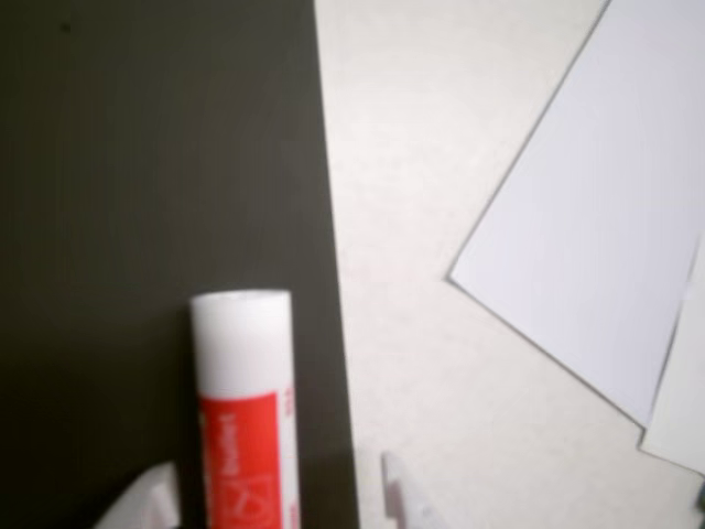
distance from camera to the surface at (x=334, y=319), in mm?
82
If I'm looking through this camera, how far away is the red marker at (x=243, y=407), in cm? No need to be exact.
6
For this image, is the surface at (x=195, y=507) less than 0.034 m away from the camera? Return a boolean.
false
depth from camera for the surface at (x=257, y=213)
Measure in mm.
76
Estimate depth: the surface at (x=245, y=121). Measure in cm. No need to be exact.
7
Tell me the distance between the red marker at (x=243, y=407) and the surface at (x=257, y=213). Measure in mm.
36
